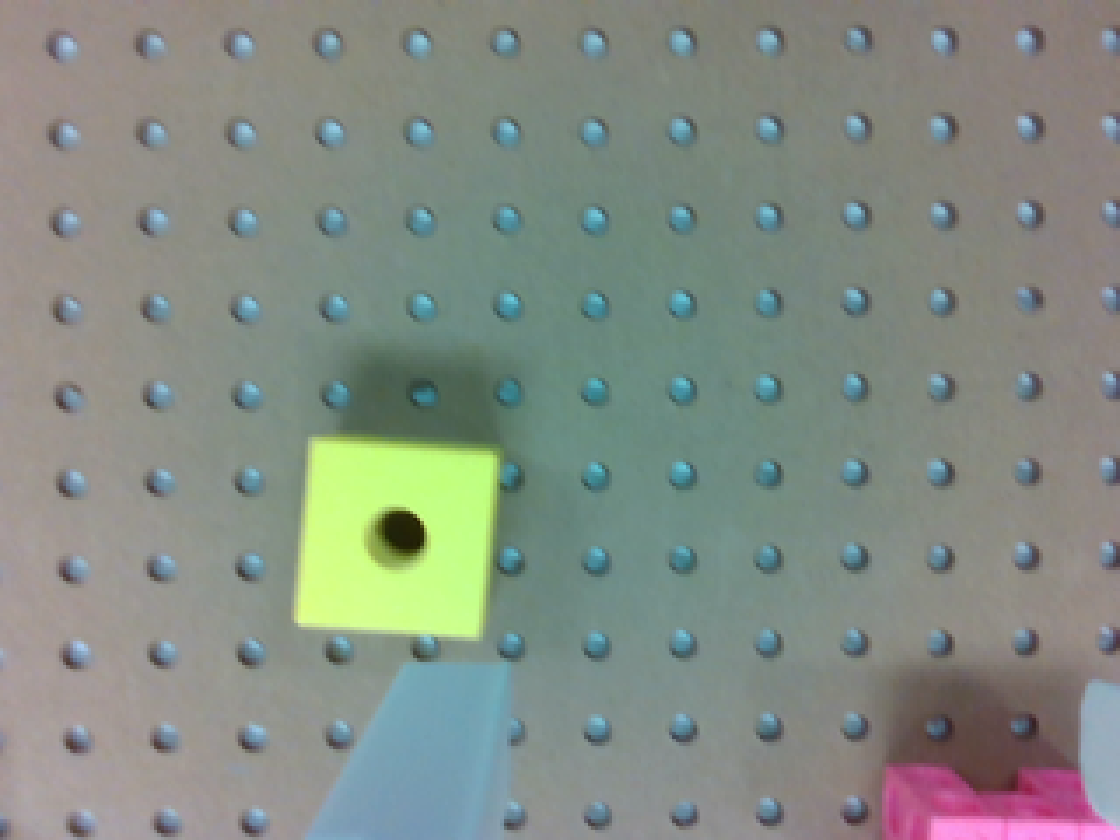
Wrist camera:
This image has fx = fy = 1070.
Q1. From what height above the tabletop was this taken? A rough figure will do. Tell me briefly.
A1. It's 32 cm up.

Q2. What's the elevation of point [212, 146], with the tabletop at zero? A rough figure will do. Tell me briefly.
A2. Its height is 0 cm.

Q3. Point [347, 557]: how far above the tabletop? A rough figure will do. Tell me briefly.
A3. Its height is 3 cm.

